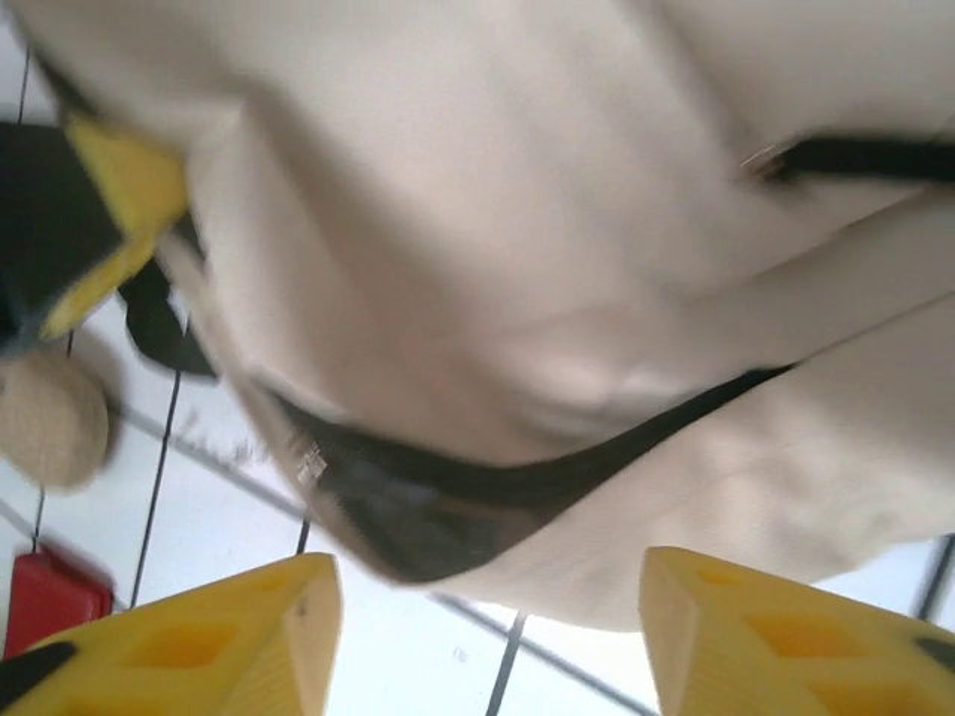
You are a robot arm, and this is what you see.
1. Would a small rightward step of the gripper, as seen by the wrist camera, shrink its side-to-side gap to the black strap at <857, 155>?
Yes.
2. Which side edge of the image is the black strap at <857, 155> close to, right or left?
Right.
